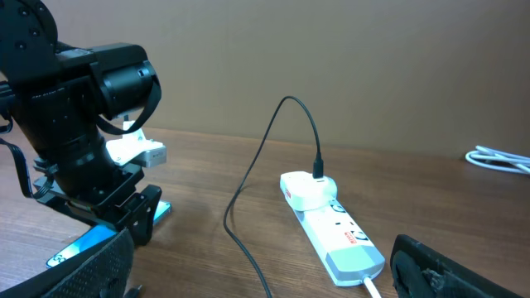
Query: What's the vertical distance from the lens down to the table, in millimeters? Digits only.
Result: 259
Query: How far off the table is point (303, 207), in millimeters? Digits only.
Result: 30
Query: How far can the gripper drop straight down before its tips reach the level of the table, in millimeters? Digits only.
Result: 187
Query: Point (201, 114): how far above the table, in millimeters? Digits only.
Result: 44
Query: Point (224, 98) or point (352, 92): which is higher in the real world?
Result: point (352, 92)
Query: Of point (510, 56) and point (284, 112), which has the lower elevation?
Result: point (284, 112)
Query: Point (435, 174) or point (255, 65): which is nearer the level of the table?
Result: point (435, 174)
